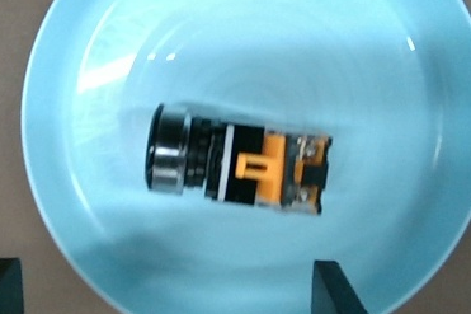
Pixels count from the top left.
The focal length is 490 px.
In the plane perpendicular to the gripper's axis, the tool must move to align with the light blue plate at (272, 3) by 0.041 m right and 0.099 m up.
Counting only the direction the gripper points, the light blue plate is ahead of the jaw tips by 0.051 m.
